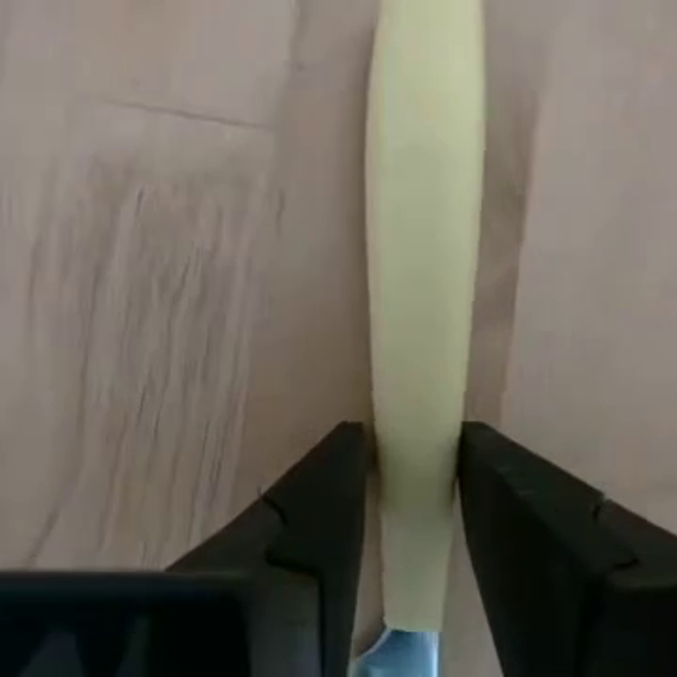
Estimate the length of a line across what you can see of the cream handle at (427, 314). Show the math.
Actual size ≈ 1.6 cm
Opposite edges: (371, 314), (471, 314)
Size in pixels = 471 - 371 = 100 px
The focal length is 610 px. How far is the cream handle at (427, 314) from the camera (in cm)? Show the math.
Depth = focal length × actual size / size in pixels = 610 × 1.6 / 100 = 9.8 cm
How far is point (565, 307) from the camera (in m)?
0.10
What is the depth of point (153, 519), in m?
0.09
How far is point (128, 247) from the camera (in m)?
0.09
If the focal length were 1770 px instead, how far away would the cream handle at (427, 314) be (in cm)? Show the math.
Depth = focal length × actual size / size in pixels = 1770 × 1.6 / 100 = 28.3 cm
